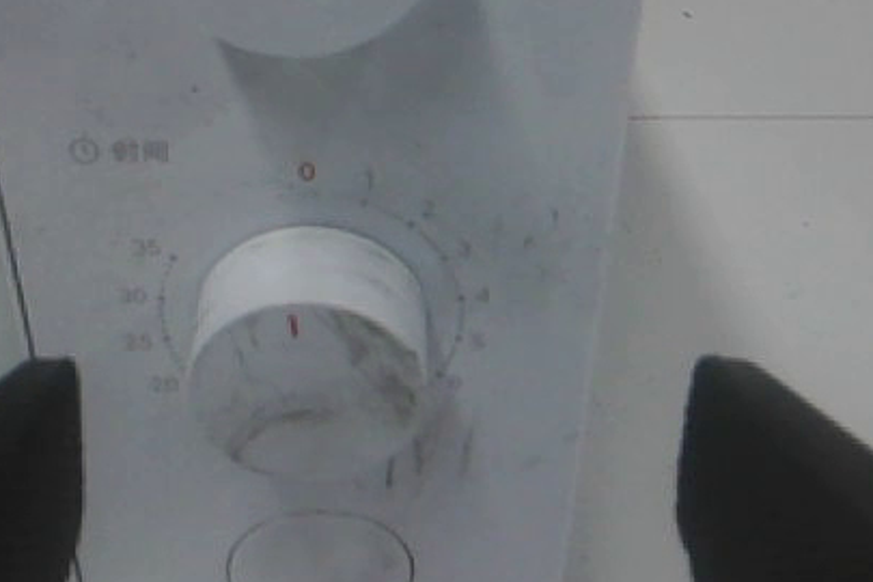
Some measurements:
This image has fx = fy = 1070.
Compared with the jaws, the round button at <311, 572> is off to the left.
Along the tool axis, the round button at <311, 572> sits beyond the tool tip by 6.5cm.
